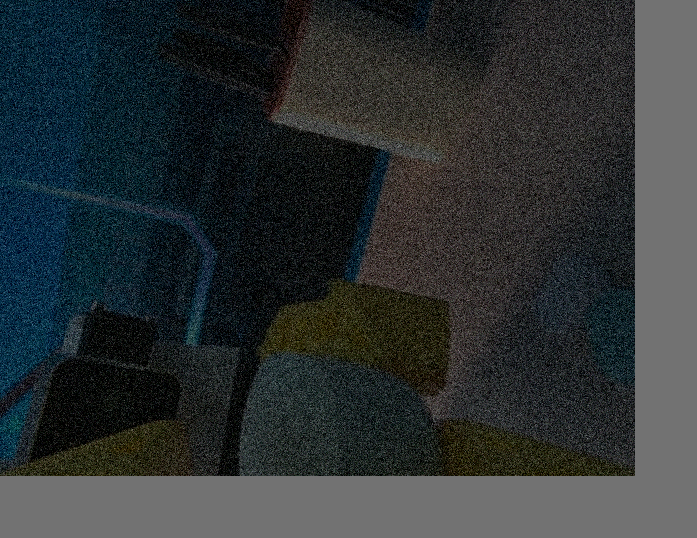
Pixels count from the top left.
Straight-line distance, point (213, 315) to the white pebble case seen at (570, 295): 52.0 centimetres.
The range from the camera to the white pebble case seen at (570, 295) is 33.1 centimetres.
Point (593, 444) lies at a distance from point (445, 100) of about 35.3 centimetres.
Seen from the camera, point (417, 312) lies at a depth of 11.9 centimetres.
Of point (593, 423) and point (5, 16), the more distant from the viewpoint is point (5, 16).
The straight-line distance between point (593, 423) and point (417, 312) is 27.1 centimetres.
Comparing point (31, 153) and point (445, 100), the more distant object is point (31, 153).
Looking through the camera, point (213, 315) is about 72.6 centimetres away.
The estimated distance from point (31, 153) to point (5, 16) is 16.4 centimetres.
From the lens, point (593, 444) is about 31.0 centimetres away.
